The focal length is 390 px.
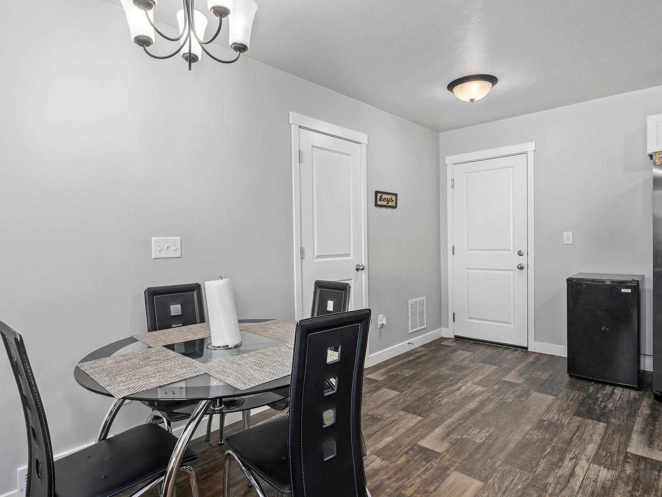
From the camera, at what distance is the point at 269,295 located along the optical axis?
2.87 meters

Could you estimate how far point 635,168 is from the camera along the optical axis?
3.42 m

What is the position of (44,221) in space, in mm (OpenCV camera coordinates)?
(-1385, -131, 1884)

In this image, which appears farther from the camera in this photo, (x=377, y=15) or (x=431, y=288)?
(x=431, y=288)

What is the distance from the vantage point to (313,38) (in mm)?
2476

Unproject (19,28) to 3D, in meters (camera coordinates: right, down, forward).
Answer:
(-1.44, -1.02, 1.82)

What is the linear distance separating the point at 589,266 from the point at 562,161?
1051 mm

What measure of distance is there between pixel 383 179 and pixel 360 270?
97 cm

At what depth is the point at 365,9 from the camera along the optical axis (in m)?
2.16

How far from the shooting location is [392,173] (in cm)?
400

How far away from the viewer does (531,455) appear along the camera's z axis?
2168 mm

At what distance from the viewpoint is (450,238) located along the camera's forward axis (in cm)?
463

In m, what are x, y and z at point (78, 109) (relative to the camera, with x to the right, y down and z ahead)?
(-1.28, -0.70, 1.99)

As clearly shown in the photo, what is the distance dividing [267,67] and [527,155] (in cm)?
278

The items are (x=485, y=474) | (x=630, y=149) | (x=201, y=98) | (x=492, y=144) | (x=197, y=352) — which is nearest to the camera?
(x=197, y=352)

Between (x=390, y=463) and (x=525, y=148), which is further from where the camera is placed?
(x=525, y=148)

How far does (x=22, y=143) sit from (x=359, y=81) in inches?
91.0

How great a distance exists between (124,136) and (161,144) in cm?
20

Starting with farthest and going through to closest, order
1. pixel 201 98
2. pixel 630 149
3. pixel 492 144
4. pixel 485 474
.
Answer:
pixel 492 144
pixel 630 149
pixel 201 98
pixel 485 474

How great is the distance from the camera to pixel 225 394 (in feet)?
3.87

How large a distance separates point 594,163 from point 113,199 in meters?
3.98

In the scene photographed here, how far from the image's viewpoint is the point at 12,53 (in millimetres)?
1797

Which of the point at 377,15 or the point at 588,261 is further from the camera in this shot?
the point at 588,261
